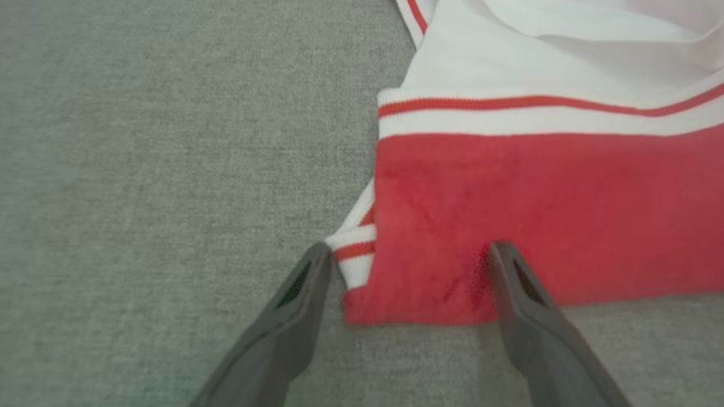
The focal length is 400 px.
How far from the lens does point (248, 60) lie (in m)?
0.156

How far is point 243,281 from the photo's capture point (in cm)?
10.6

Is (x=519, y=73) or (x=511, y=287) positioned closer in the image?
(x=511, y=287)

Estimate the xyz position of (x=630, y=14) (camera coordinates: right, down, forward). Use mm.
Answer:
(112, -80, 160)

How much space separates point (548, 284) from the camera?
4.00 inches

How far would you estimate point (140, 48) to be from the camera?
6.33 inches

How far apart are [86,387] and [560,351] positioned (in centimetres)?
10.4

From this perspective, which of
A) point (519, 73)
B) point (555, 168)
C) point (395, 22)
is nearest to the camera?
point (555, 168)

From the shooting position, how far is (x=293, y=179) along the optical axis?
0.124m

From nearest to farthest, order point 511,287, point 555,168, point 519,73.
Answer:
point 511,287 → point 555,168 → point 519,73

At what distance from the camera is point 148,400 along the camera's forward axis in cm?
9.0

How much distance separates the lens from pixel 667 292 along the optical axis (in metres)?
0.103

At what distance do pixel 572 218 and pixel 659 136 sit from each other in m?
0.049

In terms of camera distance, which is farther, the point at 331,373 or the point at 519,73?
the point at 519,73

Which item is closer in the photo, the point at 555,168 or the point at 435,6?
the point at 555,168

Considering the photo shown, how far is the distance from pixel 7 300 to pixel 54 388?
0.028m

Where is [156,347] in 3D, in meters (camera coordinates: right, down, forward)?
(-0.049, 0.035, 0.097)

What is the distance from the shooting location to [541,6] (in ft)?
0.536

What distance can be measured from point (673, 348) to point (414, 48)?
0.139m

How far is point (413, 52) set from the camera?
16.3 cm

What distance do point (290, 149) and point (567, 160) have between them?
0.283 ft

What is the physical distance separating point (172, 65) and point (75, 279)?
85 millimetres

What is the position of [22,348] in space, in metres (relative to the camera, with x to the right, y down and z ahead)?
(-0.081, 0.035, 0.096)
